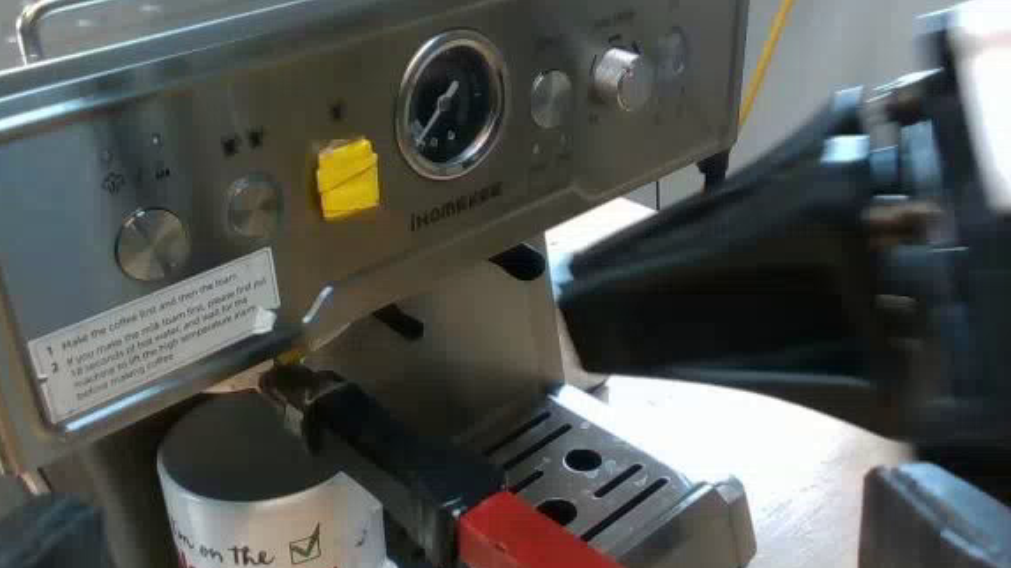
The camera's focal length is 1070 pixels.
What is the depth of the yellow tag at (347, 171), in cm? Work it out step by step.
Physical span ~ 2.2 cm
Edge pixels: (343, 142), (353, 215)
Span in pixels = sqrt((353 - 343)**2 + (215 - 142)**2) = 74 px
Depth = focal length * physical span / span in pixels = 1070 * 2.2 / 74 = 31.8 cm
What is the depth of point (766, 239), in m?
0.21
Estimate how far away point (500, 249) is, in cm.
37.0
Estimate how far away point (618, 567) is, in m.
0.28
